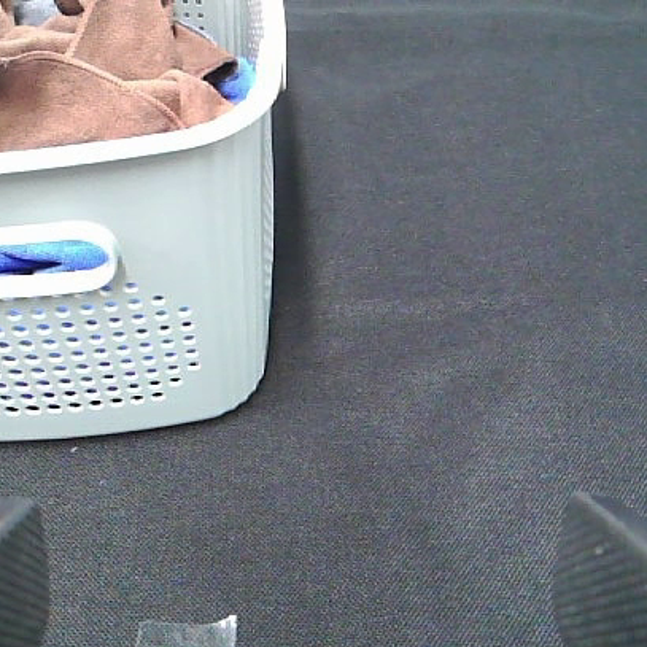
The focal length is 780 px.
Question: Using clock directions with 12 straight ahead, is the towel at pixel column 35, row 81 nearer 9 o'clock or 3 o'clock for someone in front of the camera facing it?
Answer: 3 o'clock

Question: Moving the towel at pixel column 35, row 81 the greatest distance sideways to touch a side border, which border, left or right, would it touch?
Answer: right

